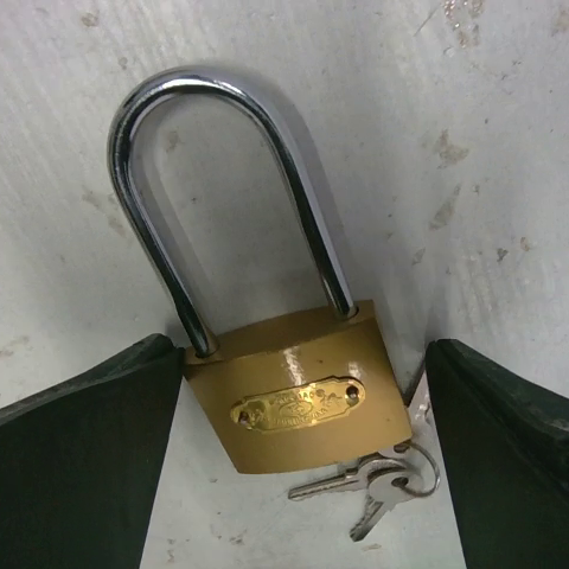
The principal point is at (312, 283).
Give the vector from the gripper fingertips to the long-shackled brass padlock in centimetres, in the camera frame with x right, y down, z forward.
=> [-0.3, 0.7, -1.1]
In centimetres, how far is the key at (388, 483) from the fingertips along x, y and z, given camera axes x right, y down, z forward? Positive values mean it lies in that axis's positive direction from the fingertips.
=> [2.9, 5.1, 3.0]
